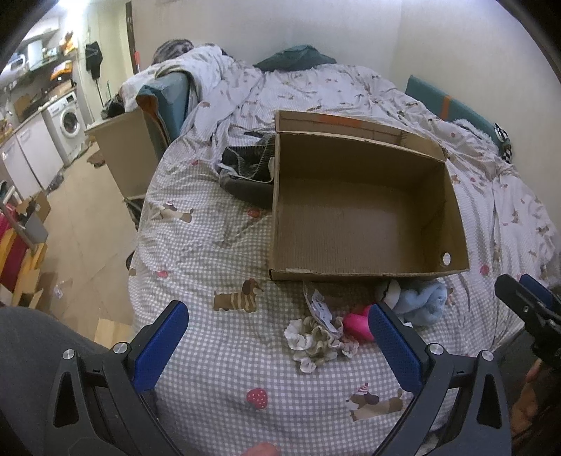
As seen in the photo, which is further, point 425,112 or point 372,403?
point 425,112

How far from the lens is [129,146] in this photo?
65.3 cm

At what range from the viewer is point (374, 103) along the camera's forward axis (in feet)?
2.971

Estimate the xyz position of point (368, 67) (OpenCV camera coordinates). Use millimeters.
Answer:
(716, -1350, 1196)

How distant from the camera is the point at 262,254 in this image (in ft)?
1.053

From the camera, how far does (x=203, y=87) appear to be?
58.5 cm

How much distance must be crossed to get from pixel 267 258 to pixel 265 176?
151 millimetres

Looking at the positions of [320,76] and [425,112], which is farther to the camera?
[320,76]

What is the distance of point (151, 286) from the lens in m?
0.281

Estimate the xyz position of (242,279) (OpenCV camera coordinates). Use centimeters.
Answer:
(-4.9, 5.5, 29.0)

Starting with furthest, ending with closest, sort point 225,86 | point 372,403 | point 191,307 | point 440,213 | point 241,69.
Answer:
point 241,69 → point 225,86 → point 440,213 → point 191,307 → point 372,403

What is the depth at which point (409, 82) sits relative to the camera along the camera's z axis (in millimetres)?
1074

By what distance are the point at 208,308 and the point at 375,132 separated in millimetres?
479

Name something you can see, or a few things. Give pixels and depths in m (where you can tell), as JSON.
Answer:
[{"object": "empty cardboard box", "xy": [364, 274]}, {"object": "pink rubber duck", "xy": [359, 324], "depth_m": 0.224}, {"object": "paper tag", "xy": [319, 310], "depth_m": 0.227}, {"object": "washing machine", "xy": [68, 122]}, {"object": "bed", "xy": [217, 245], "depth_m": 0.327}]

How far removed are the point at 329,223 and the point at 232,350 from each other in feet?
0.764

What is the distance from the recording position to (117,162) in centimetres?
71.0

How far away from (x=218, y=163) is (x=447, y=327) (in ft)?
1.706

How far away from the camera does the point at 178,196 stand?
40.0 centimetres
